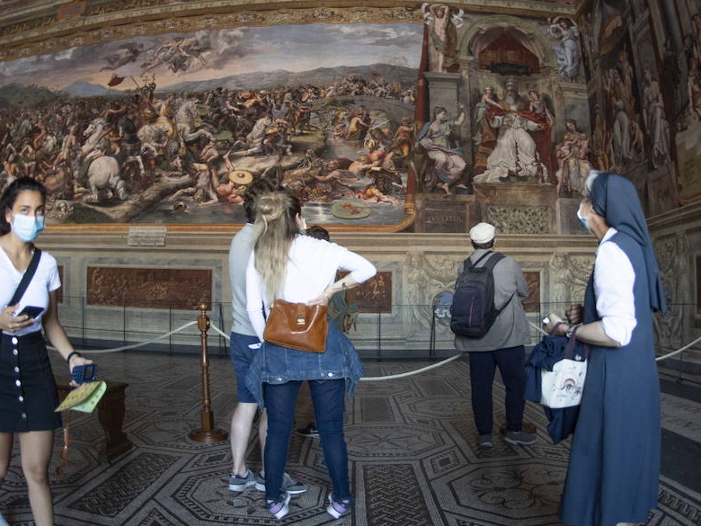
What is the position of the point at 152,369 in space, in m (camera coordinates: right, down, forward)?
(-2.91, 1.55, 8.46)

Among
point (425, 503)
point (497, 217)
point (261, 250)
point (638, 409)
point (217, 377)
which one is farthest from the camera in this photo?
point (497, 217)

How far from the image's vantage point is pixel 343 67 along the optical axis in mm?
11776

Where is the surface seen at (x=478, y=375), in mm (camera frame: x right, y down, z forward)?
(1010, 871, 4364)

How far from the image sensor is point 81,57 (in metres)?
13.0

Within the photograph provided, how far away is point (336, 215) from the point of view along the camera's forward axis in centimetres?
1146

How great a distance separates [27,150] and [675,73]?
13.5 meters

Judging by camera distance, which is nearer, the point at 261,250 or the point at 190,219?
the point at 261,250

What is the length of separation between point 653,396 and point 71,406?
2251 mm

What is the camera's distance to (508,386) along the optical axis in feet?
14.6

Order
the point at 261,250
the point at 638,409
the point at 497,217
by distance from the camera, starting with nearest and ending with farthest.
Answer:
the point at 638,409
the point at 261,250
the point at 497,217

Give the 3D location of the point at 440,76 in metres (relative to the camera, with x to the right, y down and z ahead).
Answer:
(1.94, -3.98, 11.58)

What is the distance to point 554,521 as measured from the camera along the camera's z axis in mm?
3065

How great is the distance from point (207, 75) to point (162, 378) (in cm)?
730

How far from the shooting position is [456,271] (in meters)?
11.1

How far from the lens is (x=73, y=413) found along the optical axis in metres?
5.58

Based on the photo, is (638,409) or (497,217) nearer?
(638,409)

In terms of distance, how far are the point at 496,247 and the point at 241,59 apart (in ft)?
22.5

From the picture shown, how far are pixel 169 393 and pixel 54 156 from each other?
8.70 m

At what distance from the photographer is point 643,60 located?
913 centimetres

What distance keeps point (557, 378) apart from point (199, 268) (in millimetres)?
10438

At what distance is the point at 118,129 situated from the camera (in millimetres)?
12539

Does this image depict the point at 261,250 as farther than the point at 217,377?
No
